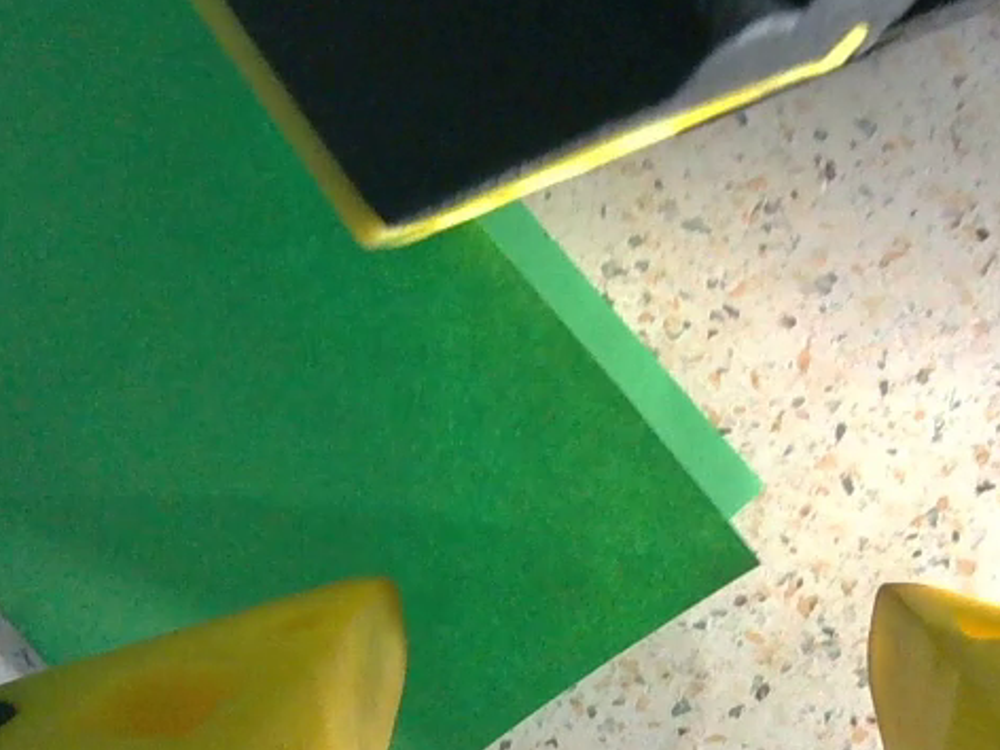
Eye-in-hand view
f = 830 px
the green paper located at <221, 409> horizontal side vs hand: Left.
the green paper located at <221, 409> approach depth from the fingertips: 3.3 cm.
